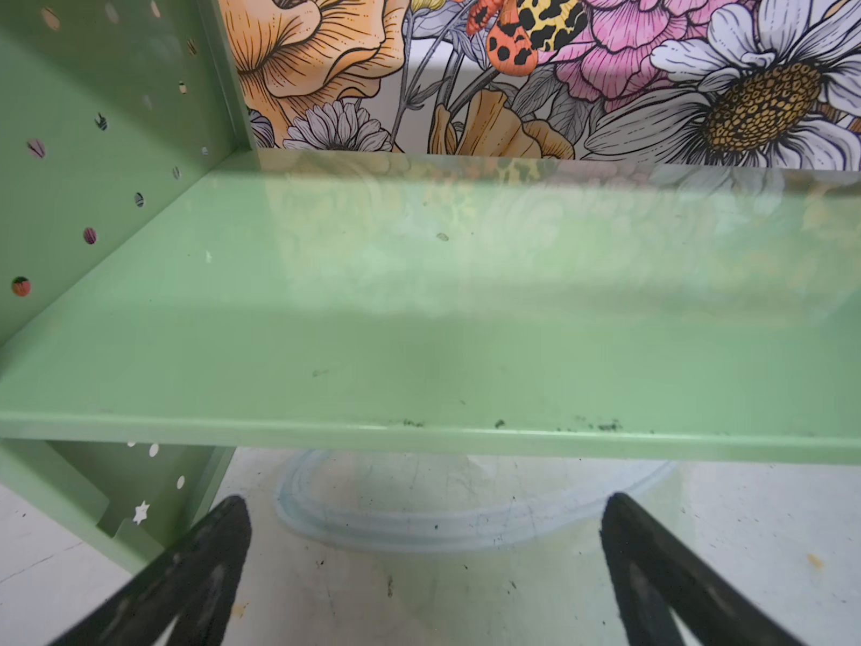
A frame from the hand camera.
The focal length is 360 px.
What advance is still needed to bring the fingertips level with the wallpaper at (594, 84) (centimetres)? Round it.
Looks like 36 centimetres.

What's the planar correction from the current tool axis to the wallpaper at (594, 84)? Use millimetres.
Move the gripper 175 millimetres right and 116 millimetres up.

